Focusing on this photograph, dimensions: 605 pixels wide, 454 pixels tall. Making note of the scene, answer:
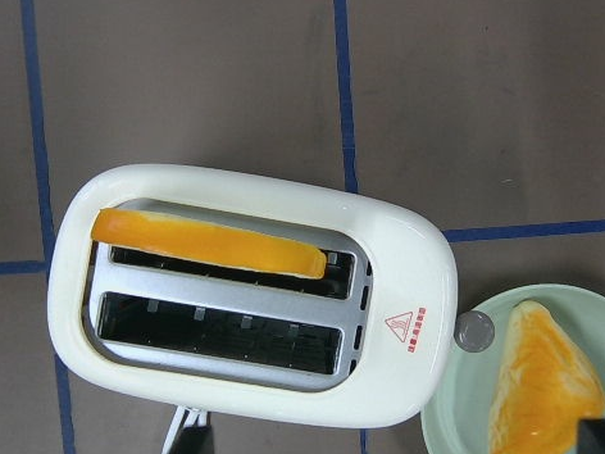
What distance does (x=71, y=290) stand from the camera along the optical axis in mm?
325

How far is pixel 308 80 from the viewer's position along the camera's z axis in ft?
1.553

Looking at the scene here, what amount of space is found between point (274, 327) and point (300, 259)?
5.04 inches

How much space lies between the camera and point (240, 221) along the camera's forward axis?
1.067 feet

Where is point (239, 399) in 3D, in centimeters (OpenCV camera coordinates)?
(-3.4, 9.3, 32.6)

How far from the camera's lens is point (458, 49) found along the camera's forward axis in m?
0.466

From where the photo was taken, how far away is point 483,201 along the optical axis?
0.476 meters

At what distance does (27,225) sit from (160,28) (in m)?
0.189

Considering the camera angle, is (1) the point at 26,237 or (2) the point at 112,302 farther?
(1) the point at 26,237

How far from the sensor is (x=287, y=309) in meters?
0.327

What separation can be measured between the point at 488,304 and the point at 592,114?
0.583ft

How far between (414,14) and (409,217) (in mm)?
218

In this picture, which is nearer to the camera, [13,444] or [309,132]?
[309,132]

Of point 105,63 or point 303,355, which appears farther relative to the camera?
point 105,63

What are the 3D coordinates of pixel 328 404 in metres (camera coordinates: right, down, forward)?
(0.014, 0.096, 0.323)

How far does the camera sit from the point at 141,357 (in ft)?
1.085

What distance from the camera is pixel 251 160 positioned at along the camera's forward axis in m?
0.481

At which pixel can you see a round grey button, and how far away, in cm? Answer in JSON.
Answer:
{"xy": [473, 331], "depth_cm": 34.0}
